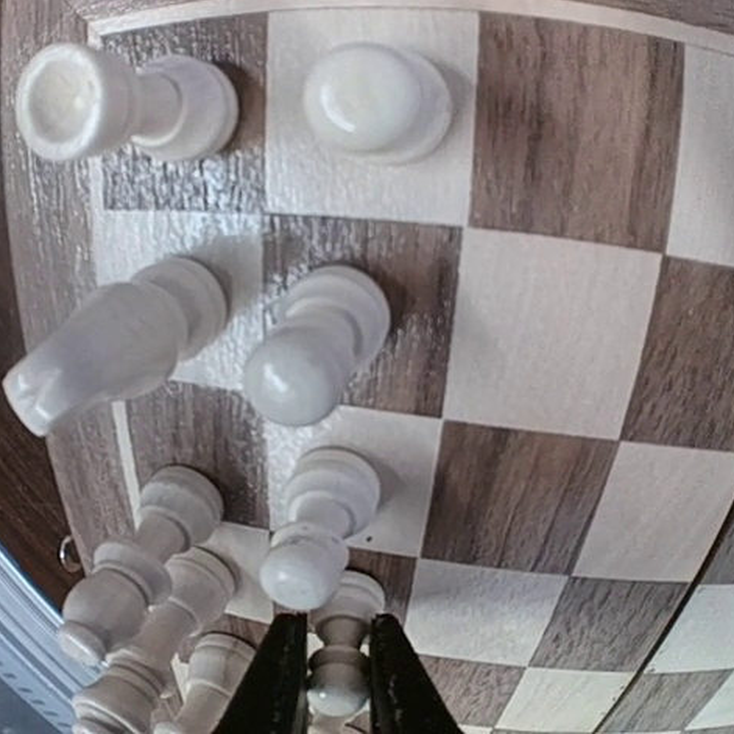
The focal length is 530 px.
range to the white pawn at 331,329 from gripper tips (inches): 2.6
